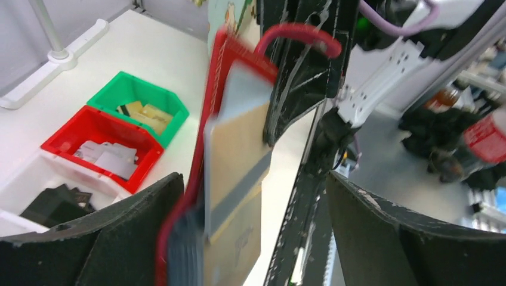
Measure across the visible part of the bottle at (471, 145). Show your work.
Real size ≈ 10.4 cm
Edge pixels: (463, 132), (485, 167)
Size in the image = √((485 − 463)² + (167 − 132)²) = 41 px
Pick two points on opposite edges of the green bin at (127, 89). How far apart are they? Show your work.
Real size ≈ 18.4 cm
Edge pixels: (106, 85), (180, 126)
Size in the image = √((180 − 106)² + (126 − 85)²) = 85 px
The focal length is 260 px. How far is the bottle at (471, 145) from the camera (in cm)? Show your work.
Depth = focal length × real size / size in the image = 260 × 10.4 / 41 = 66.0 cm
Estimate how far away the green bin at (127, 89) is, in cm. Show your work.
Depth = focal length × real size / size in the image = 260 × 18.4 / 85 = 56.3 cm
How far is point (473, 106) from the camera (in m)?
1.058
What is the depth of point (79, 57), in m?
0.696
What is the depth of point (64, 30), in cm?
69.2
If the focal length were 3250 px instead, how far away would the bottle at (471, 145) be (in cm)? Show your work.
Depth = focal length × real size / size in the image = 3250 × 10.4 / 41 = 824.4 cm
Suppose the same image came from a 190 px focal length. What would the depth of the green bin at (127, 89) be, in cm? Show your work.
Depth = focal length × real size / size in the image = 190 × 18.4 / 85 = 41.1 cm
